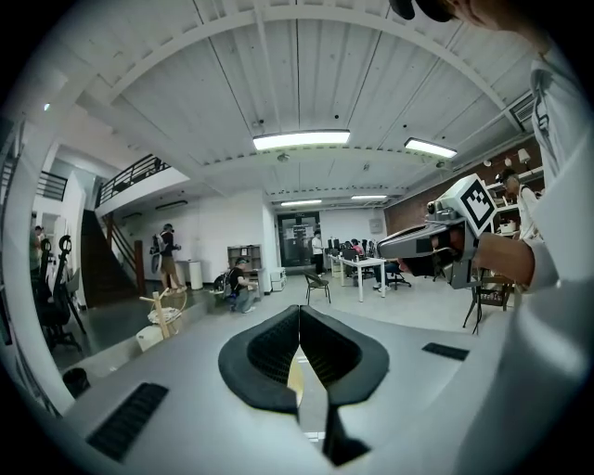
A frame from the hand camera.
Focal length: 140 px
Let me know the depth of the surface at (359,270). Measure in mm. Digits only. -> 2454
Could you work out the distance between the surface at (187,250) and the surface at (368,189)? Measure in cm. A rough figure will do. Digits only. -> 598
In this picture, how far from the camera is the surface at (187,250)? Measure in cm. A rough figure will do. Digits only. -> 340
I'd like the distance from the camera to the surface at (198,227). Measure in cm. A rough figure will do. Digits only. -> 346
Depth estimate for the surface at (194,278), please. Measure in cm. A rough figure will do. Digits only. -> 295
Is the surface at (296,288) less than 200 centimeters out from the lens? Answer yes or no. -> No
